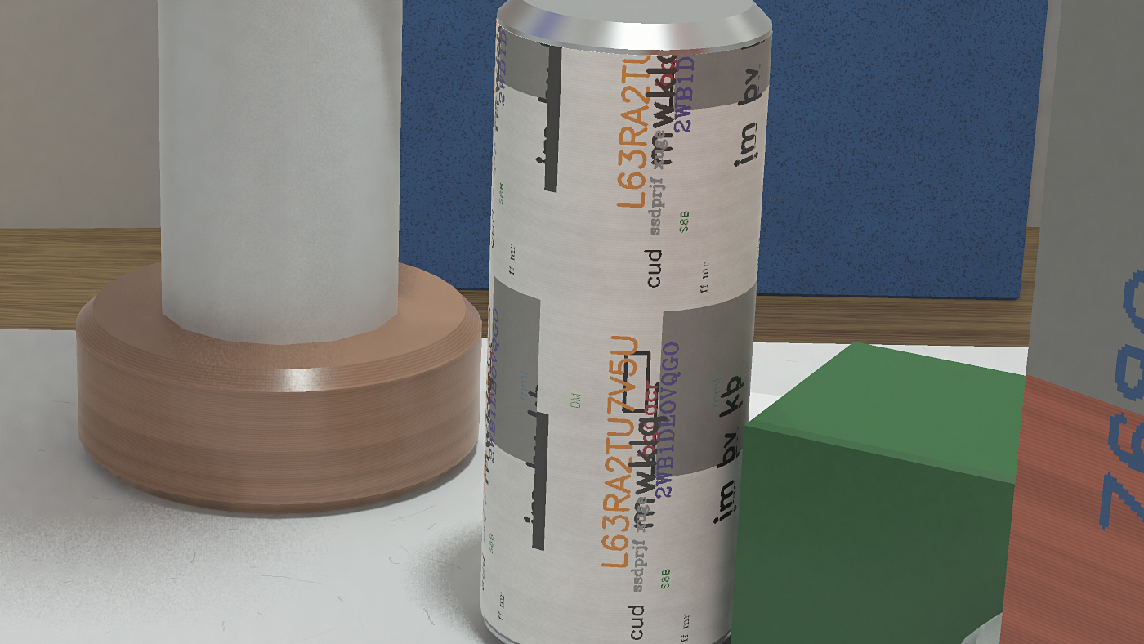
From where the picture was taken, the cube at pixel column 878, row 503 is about fifty-two centimetres away.
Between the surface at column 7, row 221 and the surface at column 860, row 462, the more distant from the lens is the surface at column 7, row 221.
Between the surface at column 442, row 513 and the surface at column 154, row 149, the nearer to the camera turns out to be the surface at column 442, row 513.
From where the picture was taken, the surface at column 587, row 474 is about fifty-two centimetres away.
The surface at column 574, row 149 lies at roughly fifty centimetres from the camera.
